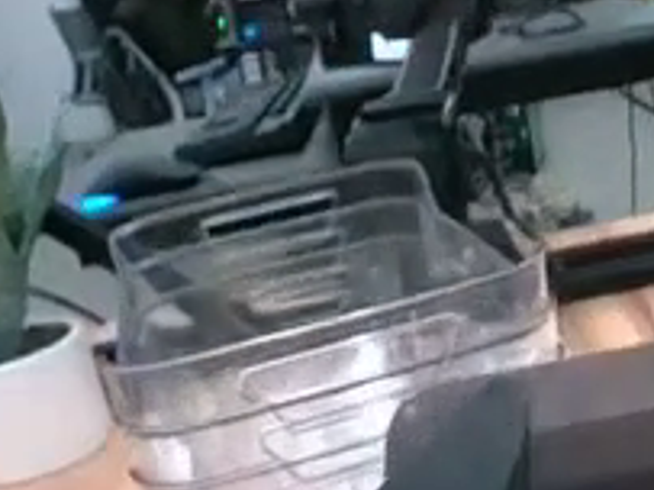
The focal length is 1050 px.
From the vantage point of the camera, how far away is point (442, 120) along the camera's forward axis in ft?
2.293

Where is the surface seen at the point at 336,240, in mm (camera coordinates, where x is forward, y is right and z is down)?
(598, 8, -3)

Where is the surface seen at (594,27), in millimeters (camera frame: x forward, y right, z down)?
(1129, 299, -242)

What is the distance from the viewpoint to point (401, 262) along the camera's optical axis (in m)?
0.591

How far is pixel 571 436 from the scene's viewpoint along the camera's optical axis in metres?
0.350

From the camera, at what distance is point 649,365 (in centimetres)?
34.7

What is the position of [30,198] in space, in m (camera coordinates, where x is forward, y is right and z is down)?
(0.673, -0.174, -0.028)

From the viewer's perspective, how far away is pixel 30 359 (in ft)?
2.186

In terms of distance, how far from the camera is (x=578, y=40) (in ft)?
3.555

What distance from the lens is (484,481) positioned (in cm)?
7.9

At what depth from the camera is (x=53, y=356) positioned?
67.6 cm

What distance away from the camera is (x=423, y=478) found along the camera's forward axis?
0.080 metres
